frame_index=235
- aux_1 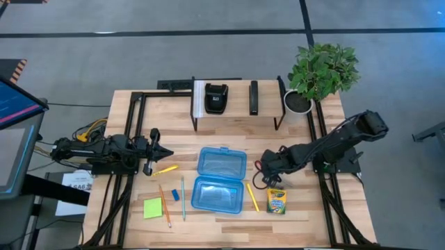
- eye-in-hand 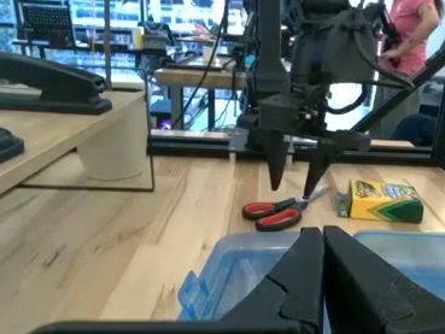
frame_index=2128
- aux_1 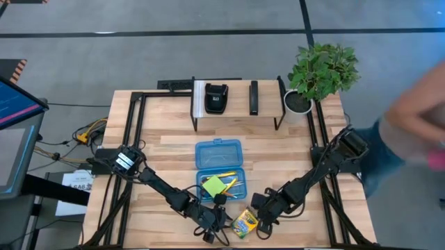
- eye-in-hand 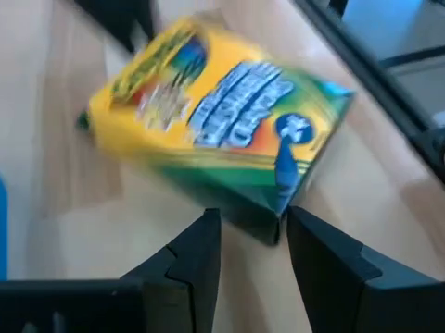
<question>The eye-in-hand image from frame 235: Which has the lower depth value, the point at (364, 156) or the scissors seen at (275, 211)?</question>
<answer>The scissors seen at (275, 211).</answer>
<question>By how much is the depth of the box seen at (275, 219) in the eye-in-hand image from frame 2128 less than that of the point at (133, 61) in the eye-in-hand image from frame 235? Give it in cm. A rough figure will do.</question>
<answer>368 centimetres.</answer>
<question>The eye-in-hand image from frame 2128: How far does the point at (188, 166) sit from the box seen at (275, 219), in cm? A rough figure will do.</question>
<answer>4 centimetres.</answer>
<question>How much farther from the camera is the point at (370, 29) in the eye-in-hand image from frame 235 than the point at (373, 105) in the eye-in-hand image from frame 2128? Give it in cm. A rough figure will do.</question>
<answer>27 centimetres.</answer>
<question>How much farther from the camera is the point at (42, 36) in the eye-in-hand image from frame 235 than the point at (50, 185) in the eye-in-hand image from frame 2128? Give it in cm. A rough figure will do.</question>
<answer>371 centimetres.</answer>
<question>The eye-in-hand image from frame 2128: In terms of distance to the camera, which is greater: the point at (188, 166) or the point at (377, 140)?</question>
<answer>The point at (377, 140).</answer>
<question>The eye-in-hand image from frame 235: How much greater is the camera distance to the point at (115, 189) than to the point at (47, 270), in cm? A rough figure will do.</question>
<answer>20 centimetres.</answer>
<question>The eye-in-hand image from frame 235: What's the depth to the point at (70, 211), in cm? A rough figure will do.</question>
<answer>56 centimetres.</answer>
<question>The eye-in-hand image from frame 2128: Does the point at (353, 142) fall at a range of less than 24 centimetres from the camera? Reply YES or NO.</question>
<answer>YES.</answer>
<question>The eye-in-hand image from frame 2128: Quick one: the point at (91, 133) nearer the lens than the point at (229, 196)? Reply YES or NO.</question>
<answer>NO.</answer>
